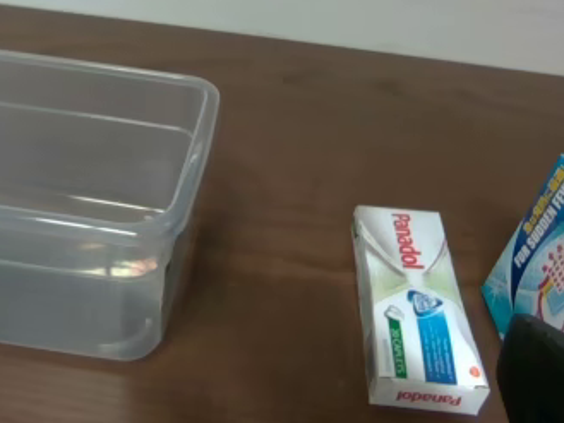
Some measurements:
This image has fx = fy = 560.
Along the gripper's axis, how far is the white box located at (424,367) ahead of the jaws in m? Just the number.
0.12
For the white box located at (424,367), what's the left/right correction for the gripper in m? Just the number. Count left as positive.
-0.09
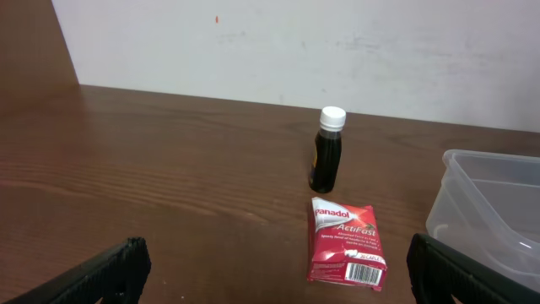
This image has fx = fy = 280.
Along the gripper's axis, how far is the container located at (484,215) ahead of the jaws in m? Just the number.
0.11
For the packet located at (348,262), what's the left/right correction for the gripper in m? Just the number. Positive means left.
-0.07
